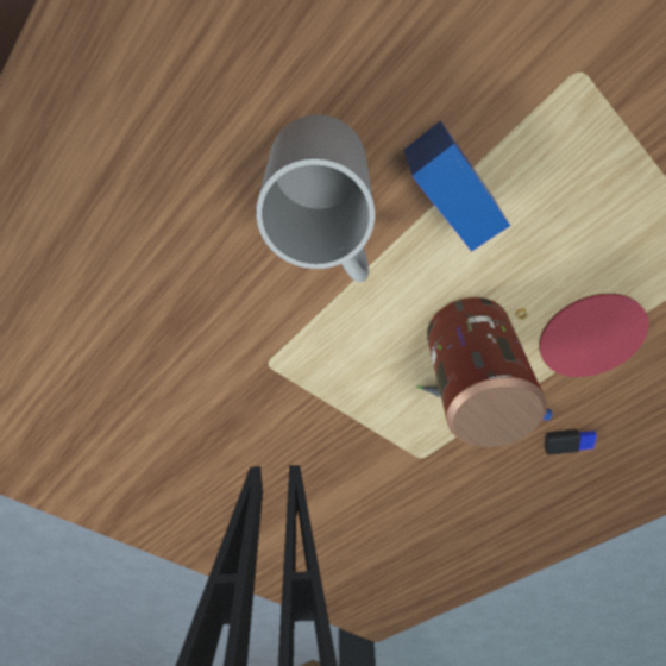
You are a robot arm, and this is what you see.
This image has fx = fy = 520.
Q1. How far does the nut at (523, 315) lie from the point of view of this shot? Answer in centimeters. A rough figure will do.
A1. Estimated at 46 cm.

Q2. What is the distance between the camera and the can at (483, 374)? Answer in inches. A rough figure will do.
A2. That's 15 in.

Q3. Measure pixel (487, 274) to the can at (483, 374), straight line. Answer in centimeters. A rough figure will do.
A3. Roughly 10 cm in a straight line.

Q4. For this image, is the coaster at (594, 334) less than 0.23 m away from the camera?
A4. No.

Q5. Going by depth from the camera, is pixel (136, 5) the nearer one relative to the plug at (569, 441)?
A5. Yes.

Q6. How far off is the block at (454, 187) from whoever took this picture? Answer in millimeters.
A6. Its depth is about 340 mm.

